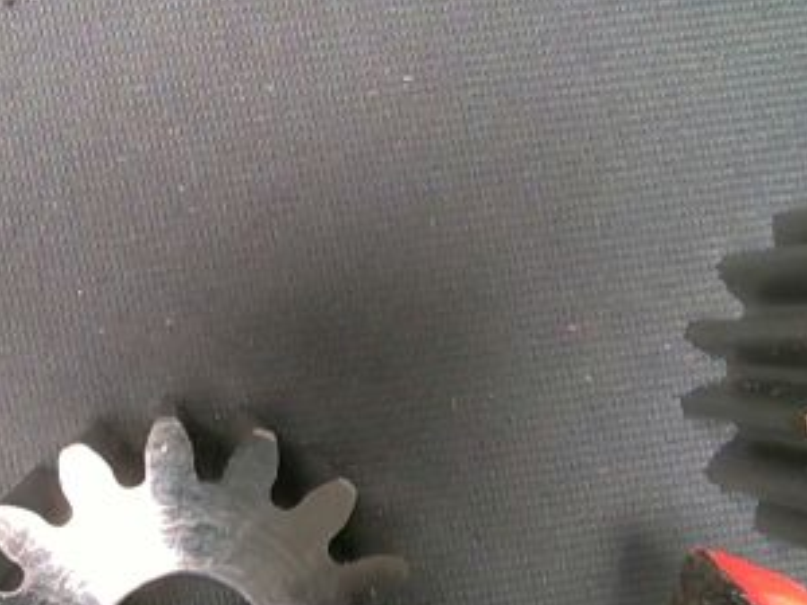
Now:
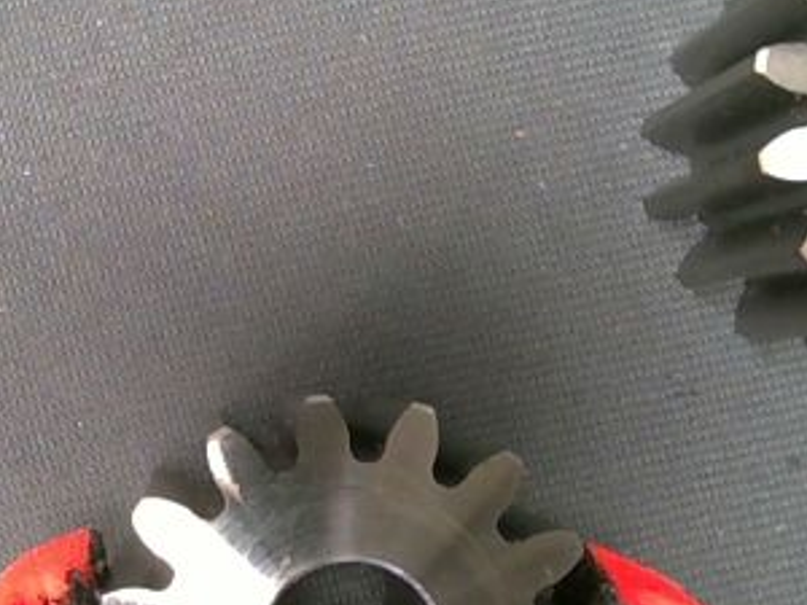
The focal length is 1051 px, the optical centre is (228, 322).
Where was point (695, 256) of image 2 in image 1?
[725, 459]
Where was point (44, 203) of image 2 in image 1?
[116, 360]
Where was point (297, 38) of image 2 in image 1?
[370, 219]
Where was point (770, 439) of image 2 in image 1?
out of view
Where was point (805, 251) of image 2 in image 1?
out of view
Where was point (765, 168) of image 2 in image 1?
out of view
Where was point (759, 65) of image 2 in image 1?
out of view
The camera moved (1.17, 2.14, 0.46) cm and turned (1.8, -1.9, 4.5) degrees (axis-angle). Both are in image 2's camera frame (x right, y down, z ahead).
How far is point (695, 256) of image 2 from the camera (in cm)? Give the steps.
Match in image 1: (725, 459)
Lens distortion: small
Corrected for the turn = (725, 459) rotated by (-1.8, 1.9, -4.5) degrees = (781, 454)
Disparity in y = 454 - 256 = 198 px
Pixels from centre = 454 - 322 = 132 px
Depth = (focal length * move down - pixels from centre * move ahead) / disparity = (1051 * 2.14 - 132 * 0.46) / 198 = (2249.14 - 60.72) / 198 = 2188.42 / 198 = 11.1 cm
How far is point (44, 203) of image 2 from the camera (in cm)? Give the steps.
Match in image 1: (116, 360)
Lens distortion: small
Corrected for the turn = (116, 360) rotated by (-1.8, 1.9, -4.5) degrees = (156, 400)
Disparity in y = 400 - 203 = 197 px
Pixels from centre = 400 - 322 = 78 px
Depth = (focal length * move down - pixels from centre * move ahead) / disparity = (1051 * 2.14 - 78 * 0.46) / 197 = (2249.14 - 35.88) / 197 = 2213.26 / 197 = 11.2 cm
